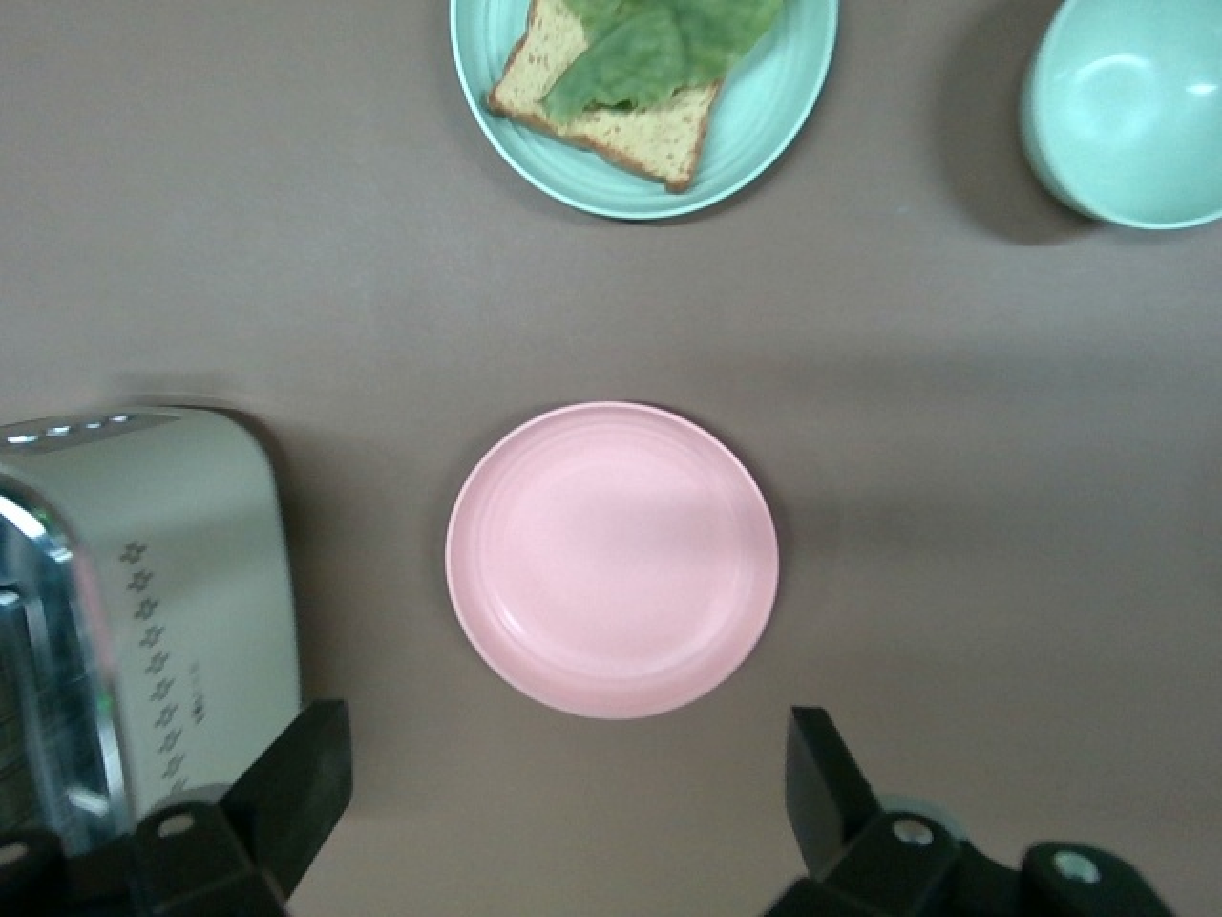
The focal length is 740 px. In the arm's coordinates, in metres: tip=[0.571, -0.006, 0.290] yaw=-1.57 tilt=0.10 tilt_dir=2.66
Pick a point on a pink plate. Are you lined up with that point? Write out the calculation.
Pink plate: pixel (611, 560)
Spot straight below the gripper: (622, 485)
Gap right in the picture: about -0.007 m
Gap up in the picture: about -0.049 m
Picture right, in the arm's axes = (cos(yaw), sin(yaw)) = (cos(-1.57), sin(-1.57)) = (0.001, -1.000)
Picture up, in the arm's axes = (-sin(yaw), cos(yaw)) = (1.000, 0.001)
Move = gap right * picture right + gap up * picture up = -0.007 * (0.001, -1.000) + (-0.049) * (1.000, 0.001) = (-0.049, 0.007) m
Goal = tip + move = (0.571, -0.006) + (-0.049, 0.007) = (0.522, 0.001) m
Length of the move = sqrt((-0.049)^2 + 0.007^2) = 0.049 m
Lined up (within 0.02 m)? 0.049 >= 0.02, so no
